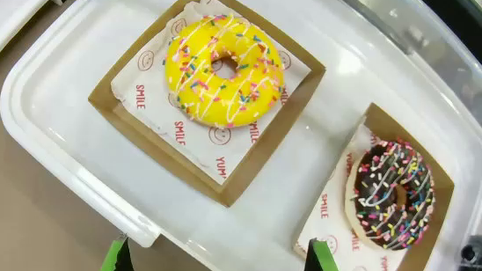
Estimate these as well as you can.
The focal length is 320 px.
Using the usual image convention with the origin at the top-left corner, which has a smaller row index: the yellow donut near (x=215, y=100) or the chocolate donut near (x=389, y=190)? Answer: the yellow donut
Measuring horizontal pixel position from the image's left edge, is the yellow donut near (x=215, y=100) farther from that edge than the chocolate donut near (x=389, y=190)? Answer: no
To decrease the gap between the yellow donut near (x=215, y=100) and the chocolate donut near (x=389, y=190) by moving only the yellow donut near (x=215, y=100), do I sweep it right or left in the image? Answer: right
